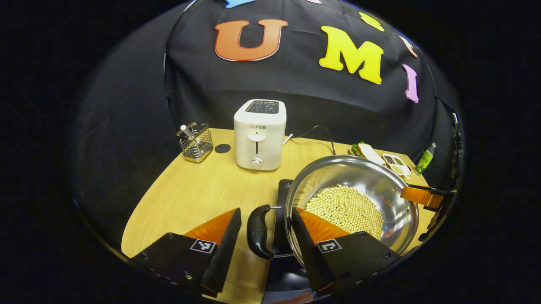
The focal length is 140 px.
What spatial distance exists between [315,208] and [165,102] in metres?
0.756

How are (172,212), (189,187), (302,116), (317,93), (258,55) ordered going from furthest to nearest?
(302,116) > (317,93) > (258,55) > (189,187) > (172,212)

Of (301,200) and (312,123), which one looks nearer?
(301,200)

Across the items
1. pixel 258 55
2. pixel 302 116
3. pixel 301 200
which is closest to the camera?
pixel 301 200

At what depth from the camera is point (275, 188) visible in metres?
0.313

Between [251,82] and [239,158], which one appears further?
[251,82]

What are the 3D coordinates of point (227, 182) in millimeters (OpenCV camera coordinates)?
(-103, 78, 314)

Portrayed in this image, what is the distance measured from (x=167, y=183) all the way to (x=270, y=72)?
1.910 feet

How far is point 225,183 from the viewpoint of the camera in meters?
0.312

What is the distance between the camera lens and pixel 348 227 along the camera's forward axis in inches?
6.43

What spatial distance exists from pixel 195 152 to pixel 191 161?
47 mm

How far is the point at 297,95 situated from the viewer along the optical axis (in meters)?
0.524

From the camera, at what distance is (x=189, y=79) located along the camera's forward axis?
46.1cm

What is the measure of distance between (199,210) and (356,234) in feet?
0.906

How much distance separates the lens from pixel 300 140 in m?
0.539

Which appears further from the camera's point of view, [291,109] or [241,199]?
[291,109]

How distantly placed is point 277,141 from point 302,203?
168mm

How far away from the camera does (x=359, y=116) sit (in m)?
0.552

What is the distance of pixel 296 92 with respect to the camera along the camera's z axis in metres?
0.518

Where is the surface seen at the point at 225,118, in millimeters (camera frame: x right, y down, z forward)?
(-207, -197, 597)

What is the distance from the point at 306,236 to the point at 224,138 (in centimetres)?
47.6

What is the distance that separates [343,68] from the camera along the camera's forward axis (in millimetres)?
423

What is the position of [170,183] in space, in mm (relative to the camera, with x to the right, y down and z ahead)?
(-260, 87, 280)
